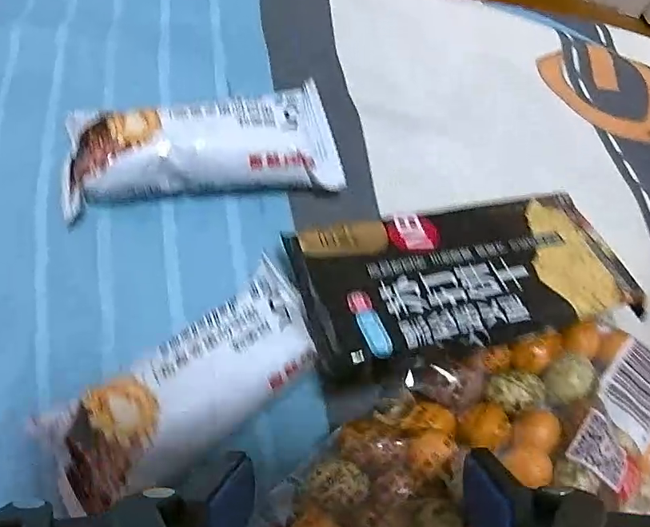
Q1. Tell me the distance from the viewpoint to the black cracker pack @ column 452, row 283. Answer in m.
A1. 0.179 metres

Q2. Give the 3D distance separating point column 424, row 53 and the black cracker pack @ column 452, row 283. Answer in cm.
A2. 14.3 centimetres

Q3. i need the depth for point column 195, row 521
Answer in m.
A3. 0.100 metres

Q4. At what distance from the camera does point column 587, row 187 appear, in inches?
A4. 9.8 inches

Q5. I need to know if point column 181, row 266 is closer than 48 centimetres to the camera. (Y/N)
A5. Y

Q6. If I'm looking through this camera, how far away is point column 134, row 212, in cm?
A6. 21.1 centimetres

